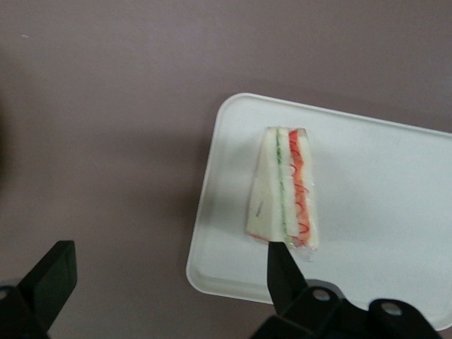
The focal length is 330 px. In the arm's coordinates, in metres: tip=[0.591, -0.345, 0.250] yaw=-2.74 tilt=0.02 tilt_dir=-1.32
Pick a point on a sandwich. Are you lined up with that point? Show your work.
Sandwich: pixel (287, 189)
Spot straight below the gripper: (187, 154)
Error right in the picture: about 0.112 m
Error up in the picture: about -0.031 m
Picture right, in the arm's axes = (cos(yaw), sin(yaw)) = (cos(-2.74), sin(-2.74)) = (-0.920, -0.391)
Picture up, in the arm's axes = (-sin(yaw), cos(yaw)) = (0.391, -0.920)
Move = error right * picture right + error up * picture up = 0.112 * (-0.920, -0.391) + (-0.031) * (0.391, -0.920) = (-0.115, -0.015) m
Target = tip + move = (0.591, -0.345) + (-0.115, -0.015) = (0.476, -0.360) m
Distance to move = sqrt((-0.115)^2 + (-0.015)^2) = 0.116 m
Lined up (within 0.02 m)? 0.116 >= 0.02, so no
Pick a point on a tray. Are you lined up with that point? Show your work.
Tray: pixel (381, 212)
Spot straight below the gripper: (187, 154)
Error right in the picture: about 0.248 m
Error up in the picture: about -0.080 m
Picture right, in the arm's axes = (cos(yaw), sin(yaw)) = (cos(-2.74), sin(-2.74)) = (-0.920, -0.391)
Picture up, in the arm's axes = (-sin(yaw), cos(yaw)) = (0.391, -0.920)
Move = error right * picture right + error up * picture up = 0.248 * (-0.920, -0.391) + (-0.080) * (0.391, -0.920) = (-0.259, -0.023) m
Target = tip + move = (0.591, -0.345) + (-0.259, -0.023) = (0.332, -0.368) m
Distance to move = sqrt((-0.259)^2 + (-0.023)^2) = 0.260 m
Lined up (within 0.02 m)? 0.260 >= 0.02, so no
